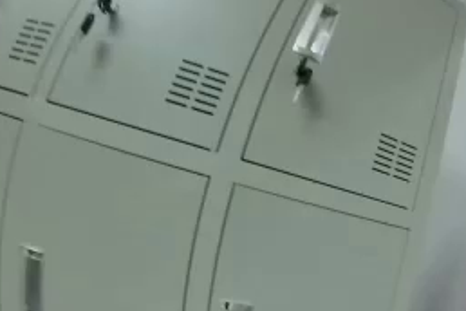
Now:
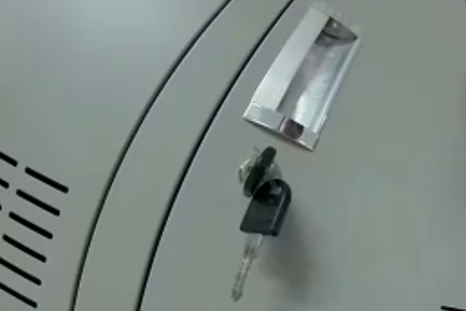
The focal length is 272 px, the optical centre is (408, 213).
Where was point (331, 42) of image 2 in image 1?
[326, 16]
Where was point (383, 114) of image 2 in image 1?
[351, 46]
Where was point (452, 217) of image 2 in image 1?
[387, 93]
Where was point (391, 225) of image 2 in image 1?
[354, 92]
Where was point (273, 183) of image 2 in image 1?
[306, 68]
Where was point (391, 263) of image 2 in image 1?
[354, 107]
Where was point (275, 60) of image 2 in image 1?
[303, 27]
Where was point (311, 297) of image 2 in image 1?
[319, 115]
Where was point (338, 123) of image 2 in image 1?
[330, 51]
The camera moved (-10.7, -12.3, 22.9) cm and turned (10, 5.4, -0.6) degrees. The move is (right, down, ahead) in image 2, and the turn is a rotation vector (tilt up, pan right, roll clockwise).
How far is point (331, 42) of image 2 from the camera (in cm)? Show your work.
Same point in image 1: (326, 16)
Lens distortion: too large to triangulate
Estimated depth ≈ 16.4 cm
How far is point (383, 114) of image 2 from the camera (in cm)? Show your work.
Same point in image 1: (351, 46)
Lens distortion: too large to triangulate
Estimated depth ≈ 18.3 cm
